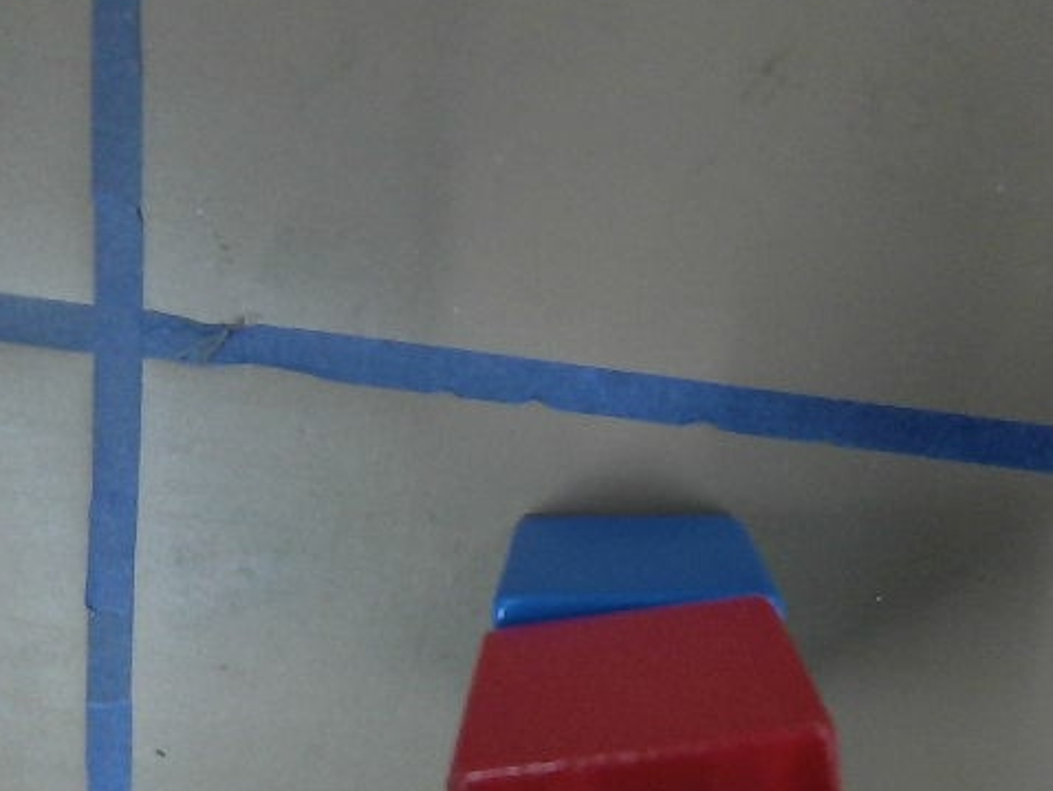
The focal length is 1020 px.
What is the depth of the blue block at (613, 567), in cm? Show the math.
Actual span ≈ 4.8 cm
Endpoints: (503, 571), (763, 562)
Span in the image = √((763 - 503)² + (571 - 562)²) = 260 px
Depth = focal length × actual span / span in the image = 1020 × 4.8 / 260 = 18.8 cm
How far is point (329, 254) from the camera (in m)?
0.207
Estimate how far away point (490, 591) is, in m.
0.225
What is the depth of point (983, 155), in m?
0.201
